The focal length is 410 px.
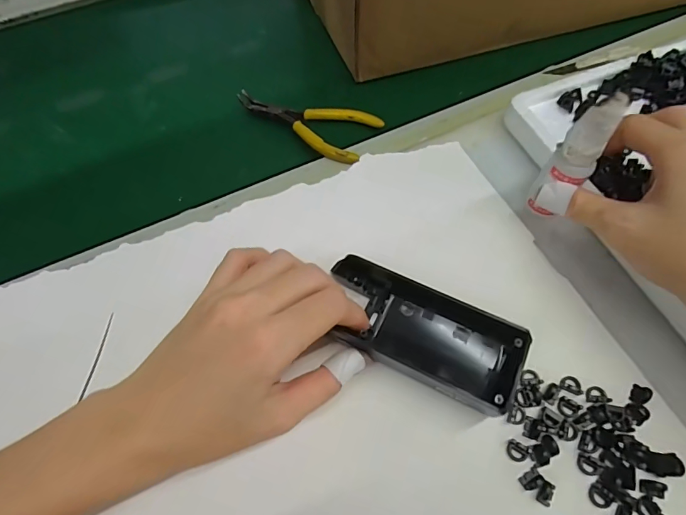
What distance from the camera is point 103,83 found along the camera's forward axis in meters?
0.359

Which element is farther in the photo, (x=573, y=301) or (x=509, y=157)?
(x=509, y=157)

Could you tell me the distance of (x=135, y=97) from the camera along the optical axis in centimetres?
34.8

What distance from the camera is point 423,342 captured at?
23.0 cm

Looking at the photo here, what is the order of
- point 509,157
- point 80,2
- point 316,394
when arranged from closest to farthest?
point 316,394
point 509,157
point 80,2

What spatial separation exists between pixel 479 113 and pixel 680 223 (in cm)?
17.1

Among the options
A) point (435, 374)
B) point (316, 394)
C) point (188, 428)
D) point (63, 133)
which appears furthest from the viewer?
point (63, 133)

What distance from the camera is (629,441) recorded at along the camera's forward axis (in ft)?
0.656

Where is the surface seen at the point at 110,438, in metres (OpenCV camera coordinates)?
(-0.095, 0.074, 0.168)

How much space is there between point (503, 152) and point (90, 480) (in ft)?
0.994

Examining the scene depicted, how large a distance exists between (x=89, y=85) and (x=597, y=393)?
44.2 cm

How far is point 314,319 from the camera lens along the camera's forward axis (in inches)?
7.09

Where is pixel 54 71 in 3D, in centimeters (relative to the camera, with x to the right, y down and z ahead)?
(-25.4, -16.4, 36.3)

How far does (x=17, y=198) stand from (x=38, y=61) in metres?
0.133

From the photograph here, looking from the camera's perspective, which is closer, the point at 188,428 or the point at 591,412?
the point at 188,428

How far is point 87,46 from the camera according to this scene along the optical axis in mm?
380

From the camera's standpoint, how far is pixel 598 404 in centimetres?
21.0

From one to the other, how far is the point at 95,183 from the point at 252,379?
0.897ft

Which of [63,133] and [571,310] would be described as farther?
[63,133]

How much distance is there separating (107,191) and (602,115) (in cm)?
36.2

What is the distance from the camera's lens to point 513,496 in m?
0.196

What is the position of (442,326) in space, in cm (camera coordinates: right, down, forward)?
(5.6, 3.9, 23.2)

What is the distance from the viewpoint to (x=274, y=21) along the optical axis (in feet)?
1.301
